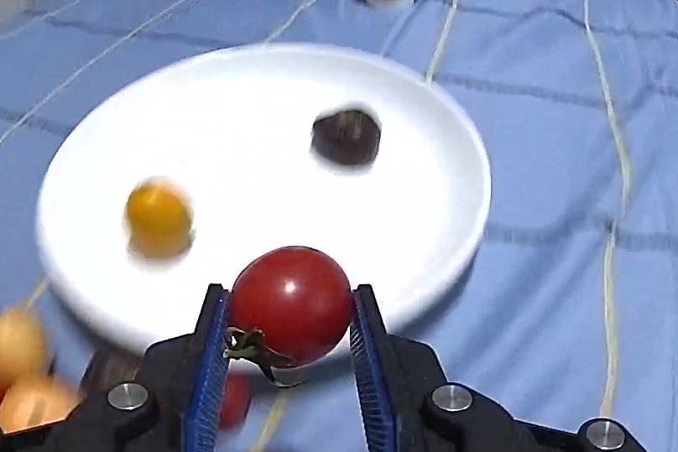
Input: Suppose you skip the dark fruit @ (346,137) except when it is nearer the camera than the red tomato @ (290,293). Do you skip the dark fruit @ (346,137)?
Output: Yes.
Input: Suppose the left side of the image were blacked out. Would the part of the white plate @ (221,122) be hidden?
Output: Yes.
Input: Judging sizes from this photo as if everything were the same distance away, would you overestimate or underestimate the size of the dark fruit @ (346,137) relative to the red tomato @ (290,293)?
Output: Underestimate.
